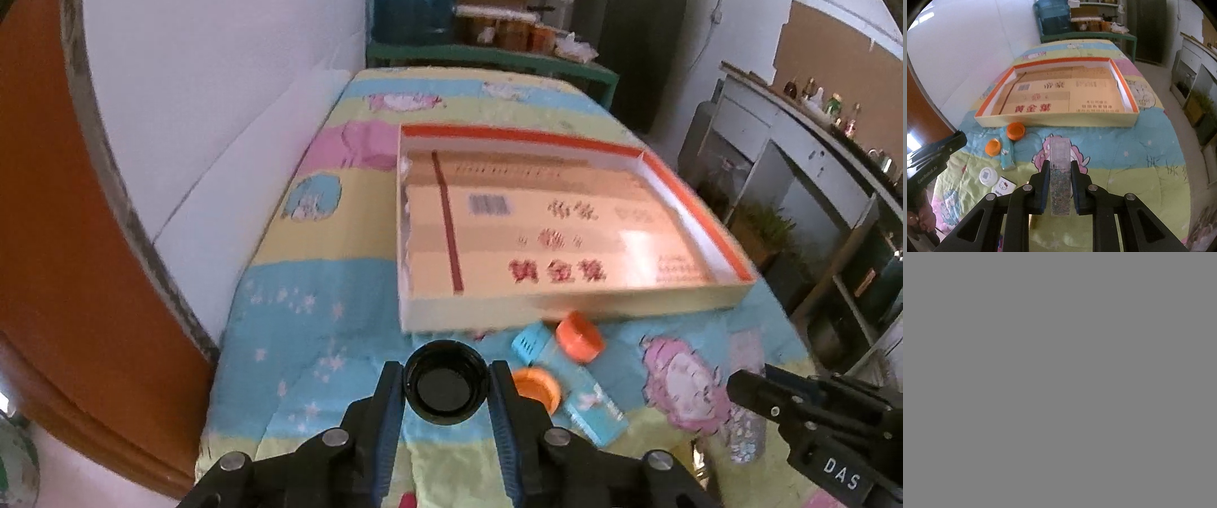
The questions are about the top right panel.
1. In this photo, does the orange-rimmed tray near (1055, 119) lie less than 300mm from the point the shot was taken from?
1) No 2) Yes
2) Yes
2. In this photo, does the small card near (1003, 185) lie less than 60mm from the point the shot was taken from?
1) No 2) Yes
1) No
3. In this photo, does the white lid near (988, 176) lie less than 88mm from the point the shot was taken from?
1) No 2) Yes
1) No
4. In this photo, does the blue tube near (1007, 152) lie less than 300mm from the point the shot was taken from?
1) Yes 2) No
1) Yes
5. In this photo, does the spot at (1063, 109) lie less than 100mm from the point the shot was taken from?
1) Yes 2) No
2) No
